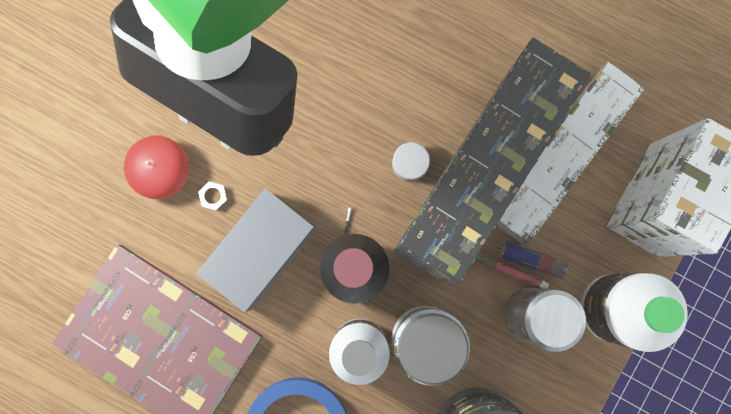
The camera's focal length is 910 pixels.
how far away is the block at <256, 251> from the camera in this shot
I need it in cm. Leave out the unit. 86.5
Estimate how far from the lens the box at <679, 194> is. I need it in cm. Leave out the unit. 77.0
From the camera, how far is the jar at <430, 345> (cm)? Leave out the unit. 79.9
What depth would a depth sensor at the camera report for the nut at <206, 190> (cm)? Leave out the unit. 91.7
